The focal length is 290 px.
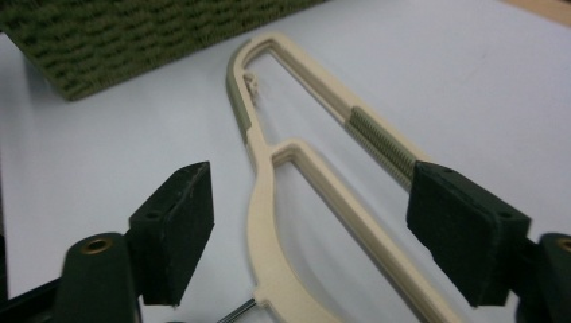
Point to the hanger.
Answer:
(263, 202)

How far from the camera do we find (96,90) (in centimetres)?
26.9

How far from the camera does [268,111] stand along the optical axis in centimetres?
24.3

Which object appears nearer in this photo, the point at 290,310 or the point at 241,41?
the point at 290,310

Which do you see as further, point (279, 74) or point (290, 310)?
point (279, 74)

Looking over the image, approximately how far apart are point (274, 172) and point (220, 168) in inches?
1.58

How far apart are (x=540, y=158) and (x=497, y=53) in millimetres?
121

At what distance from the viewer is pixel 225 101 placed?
25.4cm

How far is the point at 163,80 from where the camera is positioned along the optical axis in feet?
0.91

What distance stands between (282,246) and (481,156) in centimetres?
15.2

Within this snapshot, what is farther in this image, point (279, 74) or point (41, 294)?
point (279, 74)

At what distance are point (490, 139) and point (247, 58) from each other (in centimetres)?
21.4

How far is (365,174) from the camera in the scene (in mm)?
202

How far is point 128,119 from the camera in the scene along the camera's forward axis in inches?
9.82

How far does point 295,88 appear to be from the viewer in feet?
0.85

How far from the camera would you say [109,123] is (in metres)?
0.25

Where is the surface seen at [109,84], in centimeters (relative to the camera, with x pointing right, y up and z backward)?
(-16.3, 7.2, -27.1)

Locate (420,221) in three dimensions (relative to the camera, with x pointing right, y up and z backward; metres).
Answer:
(0.044, -0.020, -0.095)
